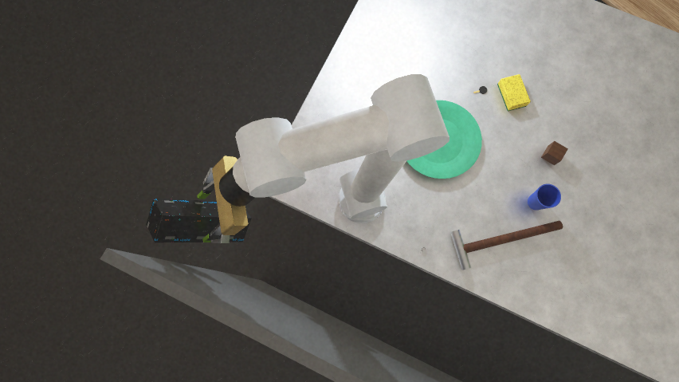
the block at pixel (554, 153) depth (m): 1.32
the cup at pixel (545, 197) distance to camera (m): 1.31
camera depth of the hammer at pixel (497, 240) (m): 1.28
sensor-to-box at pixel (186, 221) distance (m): 0.95
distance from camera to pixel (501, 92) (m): 1.40
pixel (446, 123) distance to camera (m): 1.38
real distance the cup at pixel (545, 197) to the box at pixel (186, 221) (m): 0.98
